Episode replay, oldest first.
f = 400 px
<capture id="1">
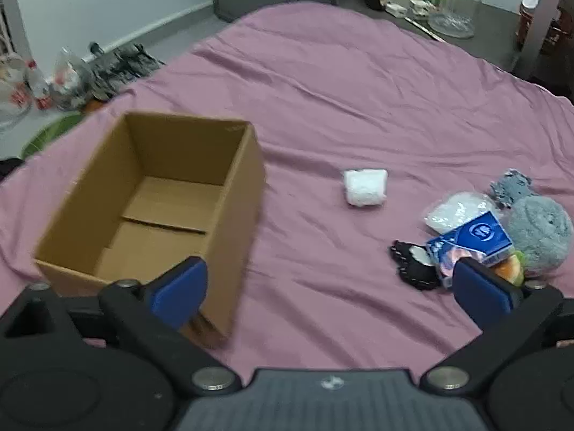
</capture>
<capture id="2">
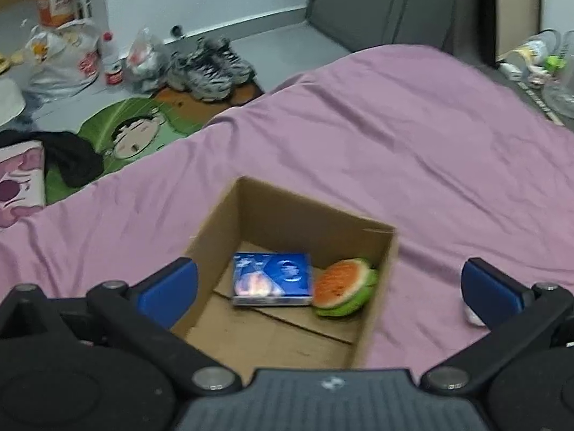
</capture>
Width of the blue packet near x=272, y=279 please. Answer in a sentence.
I'd put it at 7 centimetres.
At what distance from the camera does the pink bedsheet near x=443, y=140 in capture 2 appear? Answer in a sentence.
The camera is 57 centimetres from the pink bedsheet near x=443, y=140 in capture 2.
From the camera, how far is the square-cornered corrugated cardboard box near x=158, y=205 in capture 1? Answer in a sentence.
I'd estimate 41 centimetres.
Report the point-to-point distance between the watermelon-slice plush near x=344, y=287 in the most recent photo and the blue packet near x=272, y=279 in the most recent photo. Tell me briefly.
Roughly 7 centimetres.
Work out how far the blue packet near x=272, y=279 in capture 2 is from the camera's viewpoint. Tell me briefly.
35 centimetres, roughly.
